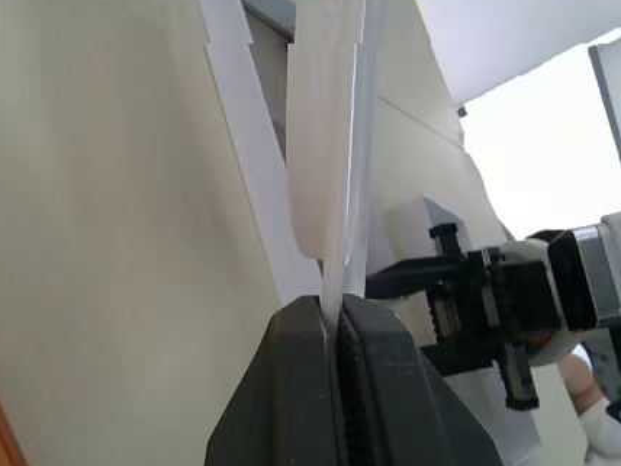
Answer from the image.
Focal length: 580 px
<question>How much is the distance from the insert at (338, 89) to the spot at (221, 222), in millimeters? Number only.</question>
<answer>146</answer>
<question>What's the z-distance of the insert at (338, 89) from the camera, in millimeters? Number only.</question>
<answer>90</answer>
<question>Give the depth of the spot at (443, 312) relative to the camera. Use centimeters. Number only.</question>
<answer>29.9</answer>
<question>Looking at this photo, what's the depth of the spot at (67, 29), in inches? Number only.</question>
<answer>7.8</answer>
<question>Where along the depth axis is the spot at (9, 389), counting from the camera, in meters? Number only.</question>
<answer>0.131</answer>
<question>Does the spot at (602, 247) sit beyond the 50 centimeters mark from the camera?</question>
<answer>No.</answer>
